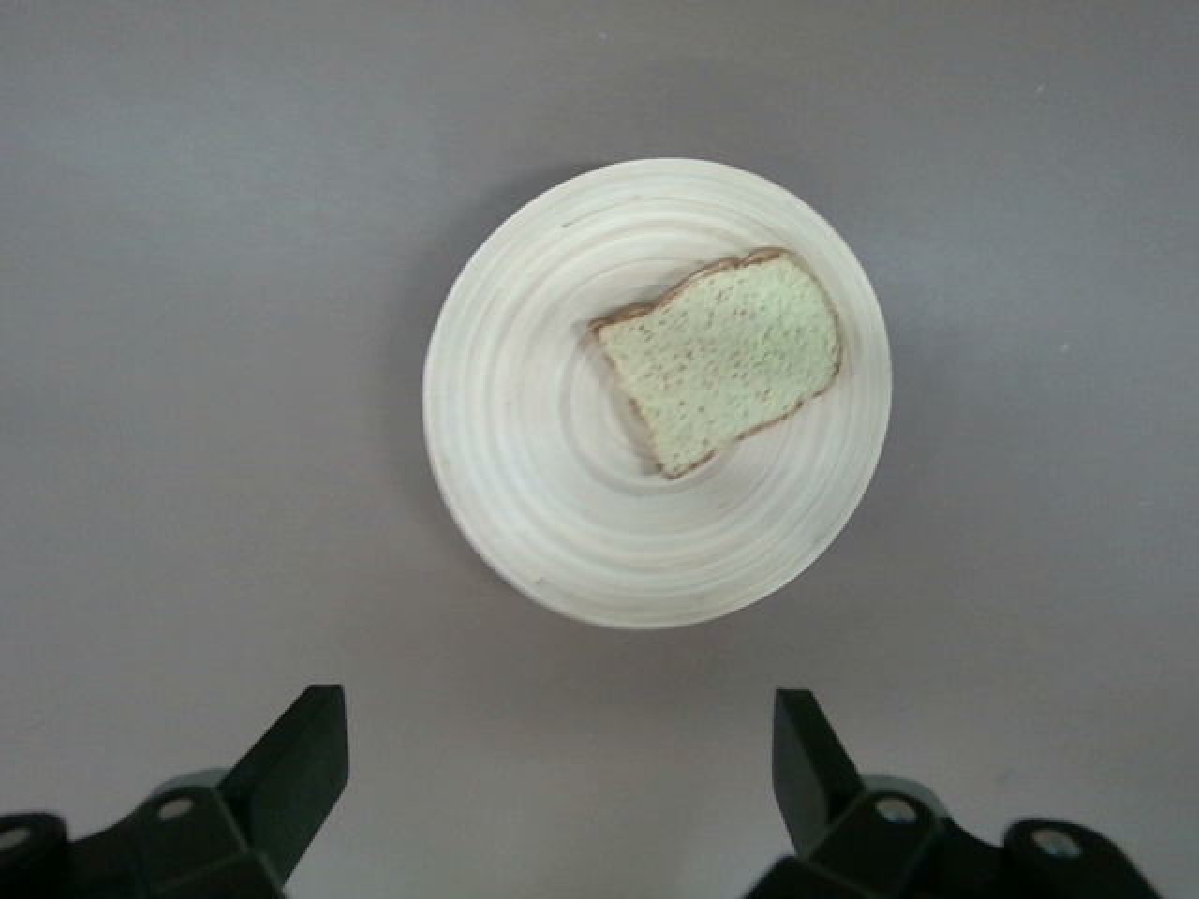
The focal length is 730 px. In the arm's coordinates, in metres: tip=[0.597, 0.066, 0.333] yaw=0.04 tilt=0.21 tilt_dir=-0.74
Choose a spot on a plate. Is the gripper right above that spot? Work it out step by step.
Plate: pixel (508, 414)
Spot straight below the gripper: (516, 442)
Error right in the image ≈ -0.004 m
Error up in the image ≈ 0.018 m
Image right, in the arm's axes = (cos(yaw), sin(yaw)) = (cos(0.04), sin(0.04)) = (0.999, 0.040)
Image up, in the arm's axes = (-sin(yaw), cos(yaw)) = (-0.040, 0.999)
Move = error right · image right + error up · image up = -0.004 · (0.999, 0.040) + 0.018 · (-0.040, 0.999) = (-0.005, 0.018) m
Goal = tip + move = (0.597, 0.066) + (-0.005, 0.018) = (0.592, 0.084) m
Distance to move = √((-0.005)² + 0.018²) = 0.019 m
Lined up (within 0.02 m)? 0.019 < 0.02, so yes
